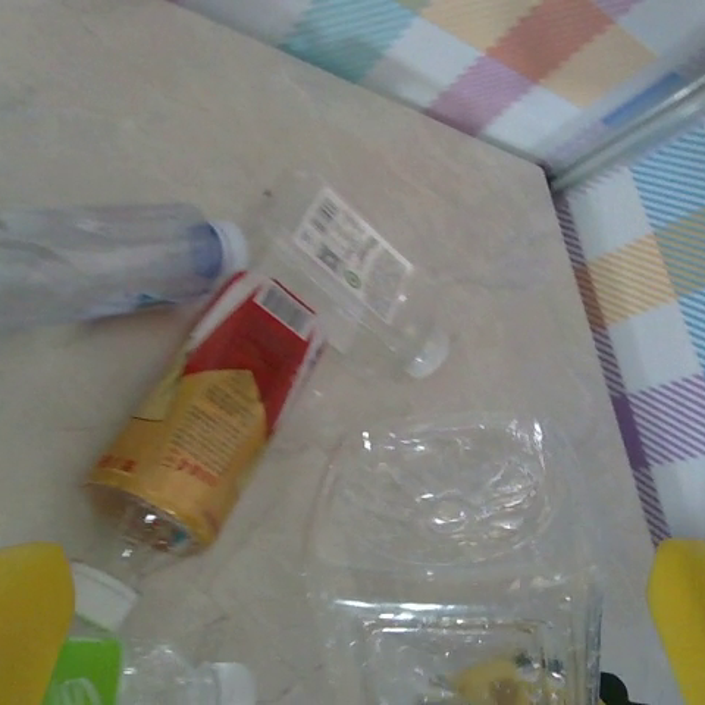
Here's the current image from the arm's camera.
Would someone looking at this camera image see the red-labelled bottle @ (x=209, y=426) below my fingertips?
no
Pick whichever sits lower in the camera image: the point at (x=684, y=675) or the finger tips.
the point at (x=684, y=675)
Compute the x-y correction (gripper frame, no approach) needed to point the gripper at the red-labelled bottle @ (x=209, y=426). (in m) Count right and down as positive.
[-0.066, 0.072]
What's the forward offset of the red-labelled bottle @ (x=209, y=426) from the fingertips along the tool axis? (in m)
0.153
